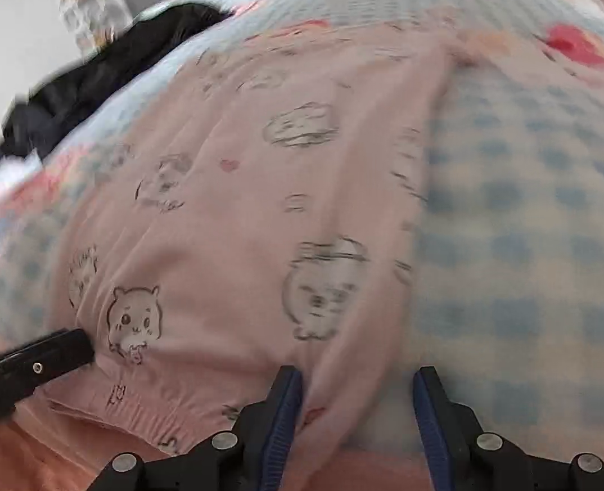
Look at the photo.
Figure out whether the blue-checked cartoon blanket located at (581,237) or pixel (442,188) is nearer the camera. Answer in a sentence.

Between pixel (442,188) and the blue-checked cartoon blanket located at (581,237), the one more in the foreground is the blue-checked cartoon blanket located at (581,237).

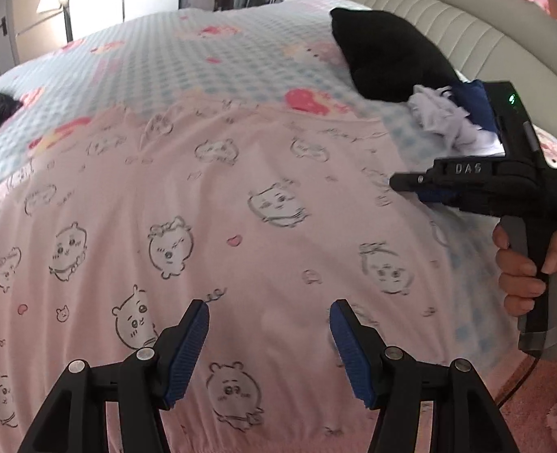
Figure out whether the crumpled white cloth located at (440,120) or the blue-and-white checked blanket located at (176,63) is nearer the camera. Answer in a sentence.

Between the blue-and-white checked blanket located at (176,63) and the crumpled white cloth located at (440,120), the one more in the foreground is the crumpled white cloth.

